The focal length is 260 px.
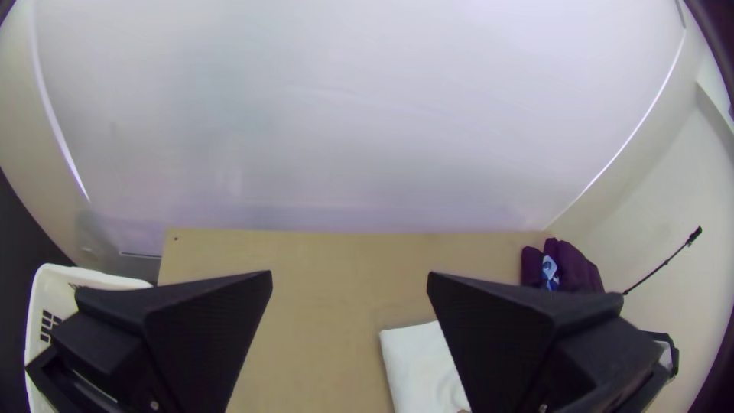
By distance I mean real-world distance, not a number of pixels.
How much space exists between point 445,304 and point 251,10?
0.424 m

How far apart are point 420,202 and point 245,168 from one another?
0.463 meters

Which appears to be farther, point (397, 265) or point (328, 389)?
point (397, 265)

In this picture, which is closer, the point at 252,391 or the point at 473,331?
the point at 473,331

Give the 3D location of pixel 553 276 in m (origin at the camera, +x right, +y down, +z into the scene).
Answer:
(0.543, 0.172, 0.527)

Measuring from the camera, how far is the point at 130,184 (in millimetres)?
488

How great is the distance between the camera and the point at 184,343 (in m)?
0.050

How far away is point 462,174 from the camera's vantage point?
64.7 centimetres

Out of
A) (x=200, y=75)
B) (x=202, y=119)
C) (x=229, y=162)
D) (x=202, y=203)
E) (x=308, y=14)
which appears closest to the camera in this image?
(x=308, y=14)

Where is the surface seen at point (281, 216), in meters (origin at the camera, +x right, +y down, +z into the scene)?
(-0.174, 0.012, 0.673)

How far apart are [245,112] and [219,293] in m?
0.439

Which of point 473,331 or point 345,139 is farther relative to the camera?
point 345,139

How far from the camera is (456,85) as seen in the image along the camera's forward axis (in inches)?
17.07

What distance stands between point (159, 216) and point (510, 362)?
77.9 centimetres

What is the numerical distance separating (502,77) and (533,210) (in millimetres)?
694

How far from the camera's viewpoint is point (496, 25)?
0.327 metres

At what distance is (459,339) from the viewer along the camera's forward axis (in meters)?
0.076

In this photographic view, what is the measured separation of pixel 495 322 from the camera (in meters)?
0.060

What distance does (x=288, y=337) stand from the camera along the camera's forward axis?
403 mm

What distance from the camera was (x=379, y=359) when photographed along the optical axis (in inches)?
16.36

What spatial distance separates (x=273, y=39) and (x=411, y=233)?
19.63 inches

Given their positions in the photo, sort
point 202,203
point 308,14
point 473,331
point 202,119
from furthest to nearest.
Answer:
point 202,203 > point 202,119 > point 308,14 > point 473,331

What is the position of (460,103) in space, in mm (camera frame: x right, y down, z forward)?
(226, -218, 468)
